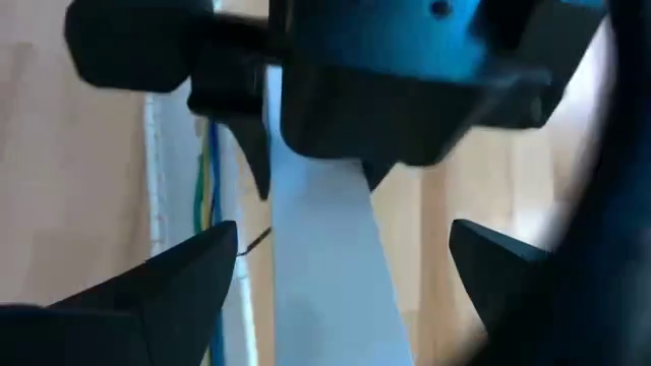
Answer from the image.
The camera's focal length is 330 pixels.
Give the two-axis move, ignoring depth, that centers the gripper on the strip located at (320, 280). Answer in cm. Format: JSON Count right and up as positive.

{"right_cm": -1.2, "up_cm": -2.4}

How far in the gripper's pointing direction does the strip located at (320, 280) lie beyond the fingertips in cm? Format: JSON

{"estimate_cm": 1.0}

